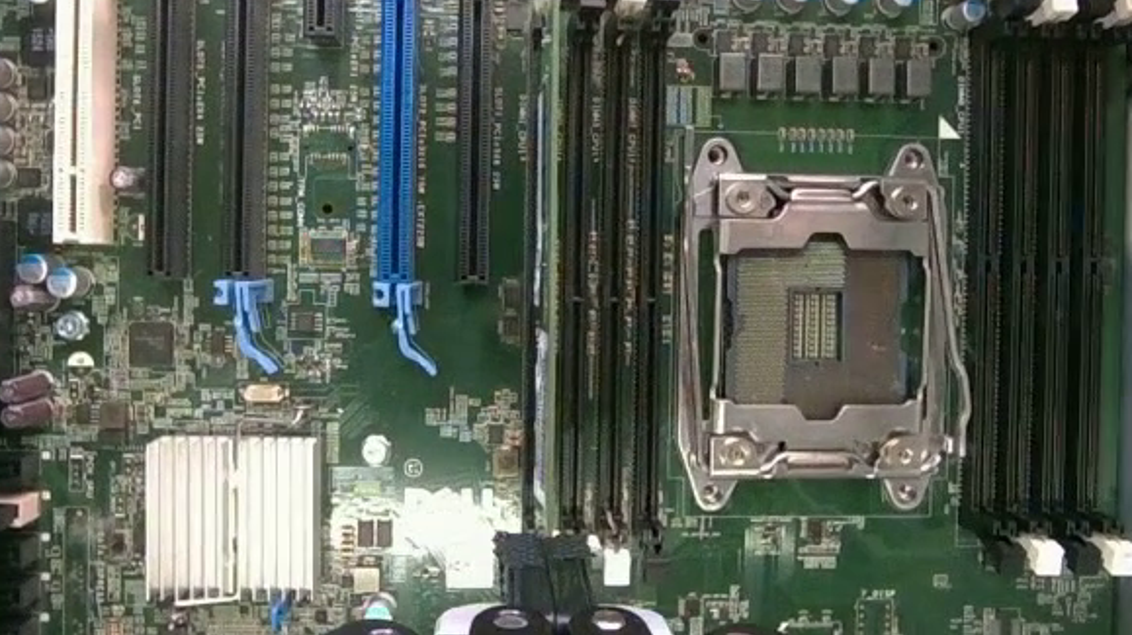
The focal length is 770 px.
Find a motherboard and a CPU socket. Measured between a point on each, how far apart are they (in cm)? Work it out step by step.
Motherboard: at (620, 174), depth ≈ 21.2 cm
CPU socket: at (816, 333), depth ≈ 21.5 cm
Gap in the image plane ≈ 7.0 cm
Depth gap = 21.5 − 21.2 = 0.3 cm
Distance = √(gap in the image plane² + depth gap²) = √(7.0² + 0.3²) = 7.0 cm
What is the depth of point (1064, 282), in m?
0.218
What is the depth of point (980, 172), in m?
0.214
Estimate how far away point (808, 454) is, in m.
0.212
